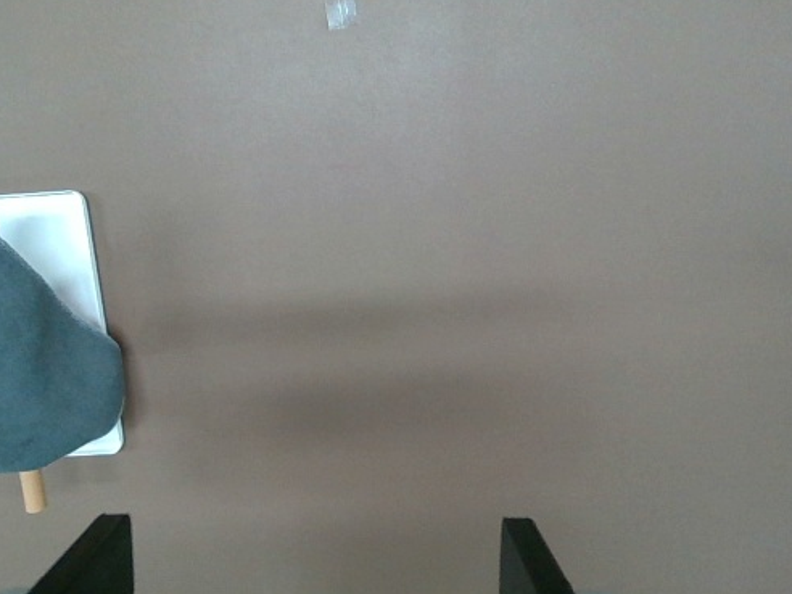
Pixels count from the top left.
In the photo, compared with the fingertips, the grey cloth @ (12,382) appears higher.
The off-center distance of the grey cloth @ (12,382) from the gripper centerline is 0.23 m left.
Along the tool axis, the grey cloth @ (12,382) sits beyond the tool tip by 0.26 m.
